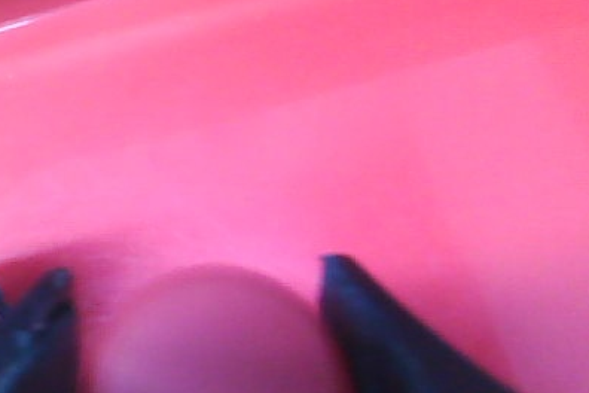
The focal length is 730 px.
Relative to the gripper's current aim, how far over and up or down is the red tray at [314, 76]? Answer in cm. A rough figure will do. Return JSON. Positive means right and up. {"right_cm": 3, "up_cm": 1}
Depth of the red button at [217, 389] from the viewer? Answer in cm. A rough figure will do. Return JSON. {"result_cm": 9}
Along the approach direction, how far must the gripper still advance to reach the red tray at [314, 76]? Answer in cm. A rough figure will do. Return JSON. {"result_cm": 10}
